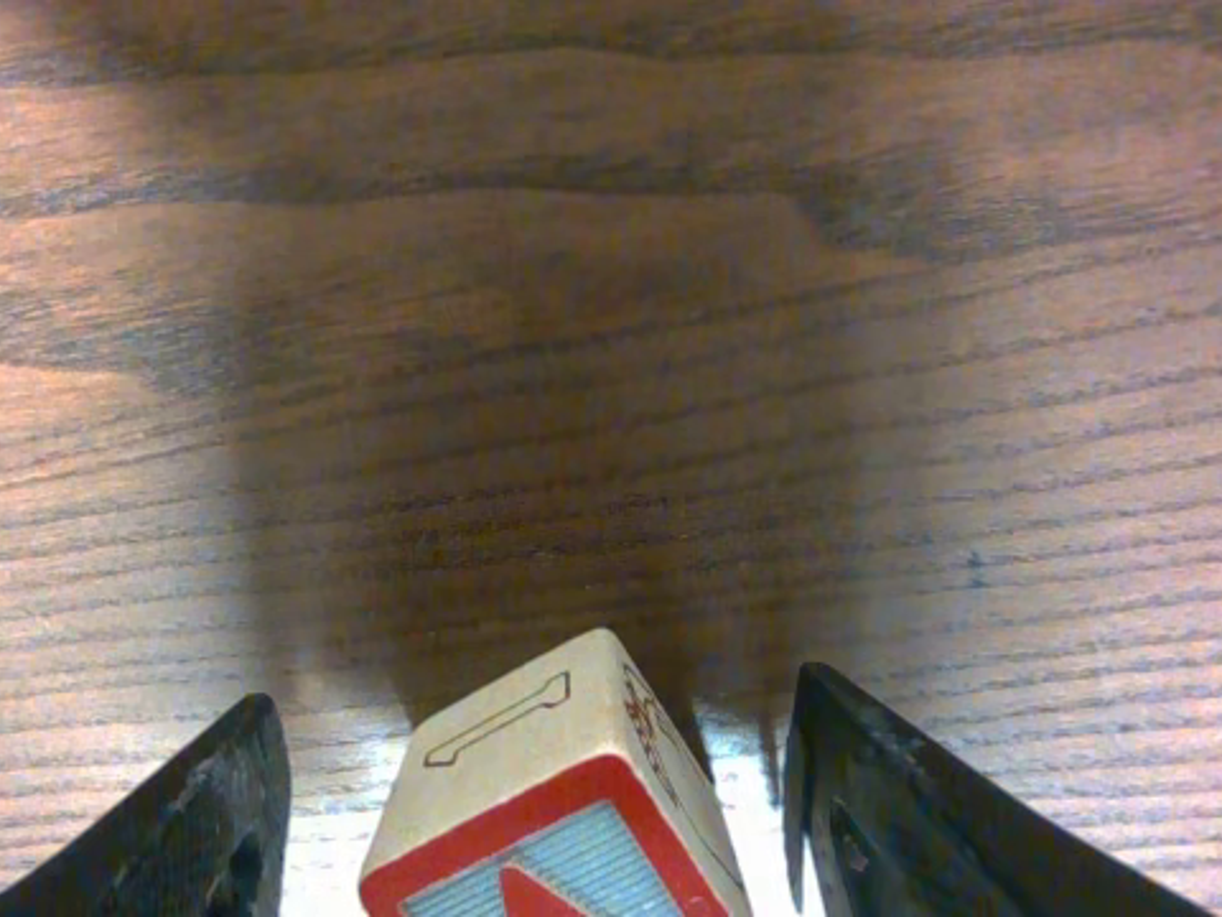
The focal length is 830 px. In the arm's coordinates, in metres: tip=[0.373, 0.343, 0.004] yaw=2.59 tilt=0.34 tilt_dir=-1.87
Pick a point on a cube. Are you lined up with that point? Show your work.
Cube: pixel (551, 813)
Spot straight below the gripper: (514, 758)
Offset right in the picture: about 0.005 m
Offset up in the picture: about 0.005 m, after correcting for the viewing angle (in raw pixels, the point is below the landing spot)
Picture right, in the arm's axes = (cos(yaw), sin(yaw)) = (cos(2.59), sin(2.59)) = (-0.852, 0.524)
Picture up, in the arm's axes = (-sin(yaw), cos(yaw)) = (-0.524, -0.852)
Move = offset right * picture right + offset up * picture up = 0.005 * (-0.852, 0.524) + 0.005 * (-0.524, -0.852) = (-0.007, -0.002) m
Goal = tip + move = (0.373, 0.343) + (-0.007, -0.002) = (0.366, 0.341) m
Distance to move = sqrt((-0.007)^2 + (-0.002)^2) = 0.007 m
Lined up (within 0.02 m)? 0.007 < 0.02, so yes
